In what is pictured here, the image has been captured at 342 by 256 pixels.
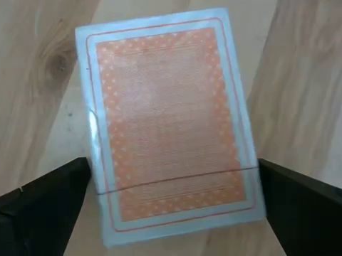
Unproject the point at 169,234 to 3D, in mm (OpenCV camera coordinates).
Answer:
(-1, 43, 93)

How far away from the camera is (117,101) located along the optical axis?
0.094 m

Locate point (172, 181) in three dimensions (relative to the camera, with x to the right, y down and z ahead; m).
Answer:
(0.000, 0.022, 0.095)

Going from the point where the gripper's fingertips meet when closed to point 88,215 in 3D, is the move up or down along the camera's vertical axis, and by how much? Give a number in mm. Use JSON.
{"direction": "down", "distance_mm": 21}

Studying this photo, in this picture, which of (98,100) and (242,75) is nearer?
(98,100)

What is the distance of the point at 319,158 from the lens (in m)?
0.121

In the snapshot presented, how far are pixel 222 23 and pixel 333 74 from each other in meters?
0.068

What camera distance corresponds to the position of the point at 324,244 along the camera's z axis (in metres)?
0.072

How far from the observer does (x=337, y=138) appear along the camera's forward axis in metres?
0.123

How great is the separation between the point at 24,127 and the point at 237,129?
9.8 centimetres

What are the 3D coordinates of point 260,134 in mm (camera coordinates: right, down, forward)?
(44, 3, 118)

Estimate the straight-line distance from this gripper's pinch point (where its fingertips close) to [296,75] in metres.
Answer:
0.080

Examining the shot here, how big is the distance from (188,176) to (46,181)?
2.12 inches

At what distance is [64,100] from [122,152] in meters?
0.042

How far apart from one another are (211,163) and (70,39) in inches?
3.51

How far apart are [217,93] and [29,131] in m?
0.088

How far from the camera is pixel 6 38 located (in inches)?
4.15

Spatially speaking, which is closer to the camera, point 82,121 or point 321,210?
point 321,210

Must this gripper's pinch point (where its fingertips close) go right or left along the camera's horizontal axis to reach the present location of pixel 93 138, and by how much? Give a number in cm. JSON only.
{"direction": "left", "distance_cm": 3.2}

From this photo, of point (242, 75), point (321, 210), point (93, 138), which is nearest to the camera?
point (321, 210)

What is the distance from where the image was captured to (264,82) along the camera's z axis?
12.1 centimetres

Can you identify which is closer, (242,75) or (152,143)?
(152,143)

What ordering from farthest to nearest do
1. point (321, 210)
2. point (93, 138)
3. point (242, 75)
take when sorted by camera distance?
point (242, 75)
point (93, 138)
point (321, 210)

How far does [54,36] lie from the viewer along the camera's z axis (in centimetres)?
10.8

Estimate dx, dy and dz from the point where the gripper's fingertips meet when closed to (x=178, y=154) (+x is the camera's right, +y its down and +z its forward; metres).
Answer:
(0.003, -0.009, -0.014)

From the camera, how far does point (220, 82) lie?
0.332 ft

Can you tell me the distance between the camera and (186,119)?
0.098 meters
